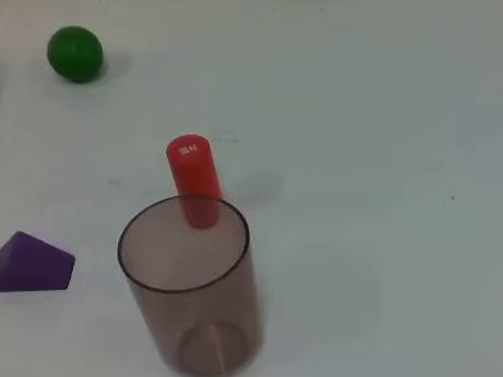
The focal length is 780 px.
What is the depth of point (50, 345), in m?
0.488
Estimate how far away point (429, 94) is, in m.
0.630
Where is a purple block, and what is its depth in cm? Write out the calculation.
Pixel: (26, 266)
Edges: (26, 233), (28, 290)
Apparent span = sqrt((28 - 26)**2 + (290 - 233)**2) = 57 px
Actual span ~ 3.7 cm
Depth = focal length * actual span / apparent span = 780 * 3.7 / 57 = 50.6 cm
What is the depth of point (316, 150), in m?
0.594
